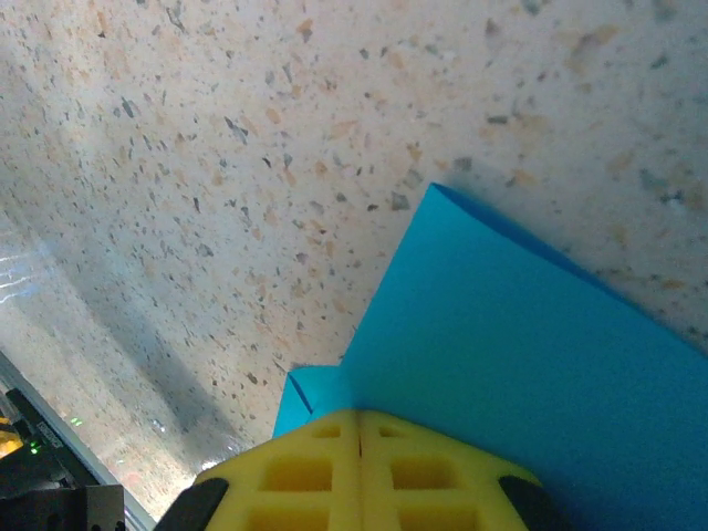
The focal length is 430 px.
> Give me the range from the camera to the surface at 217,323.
11.7 cm
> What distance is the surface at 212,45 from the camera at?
7.7 cm
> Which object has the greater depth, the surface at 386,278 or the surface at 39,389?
The surface at 39,389
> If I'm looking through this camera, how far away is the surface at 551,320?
5.6 cm
